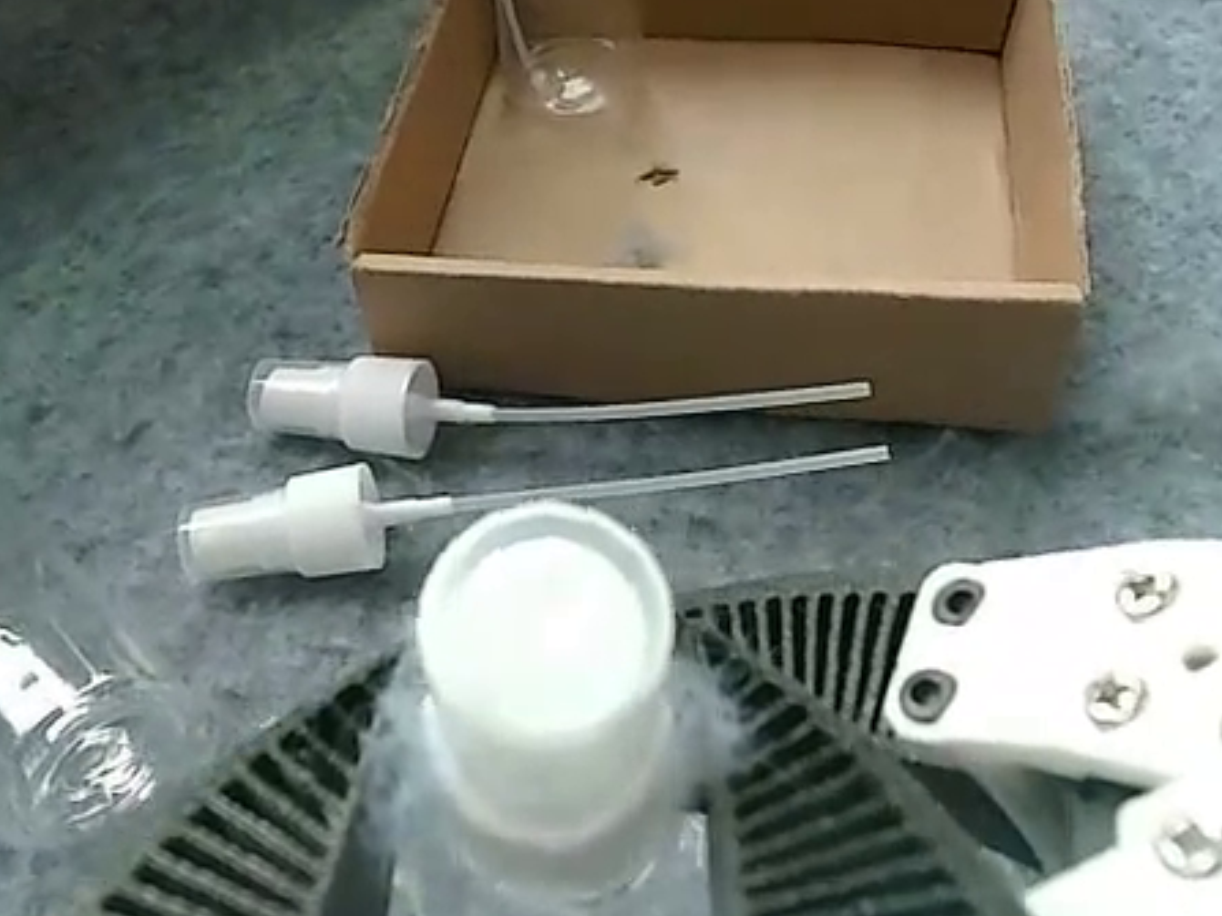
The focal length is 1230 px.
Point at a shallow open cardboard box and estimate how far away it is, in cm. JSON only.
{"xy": [723, 337], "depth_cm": 25.7}
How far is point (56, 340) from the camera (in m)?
0.310
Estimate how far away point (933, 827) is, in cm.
9.4
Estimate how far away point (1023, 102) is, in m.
0.304
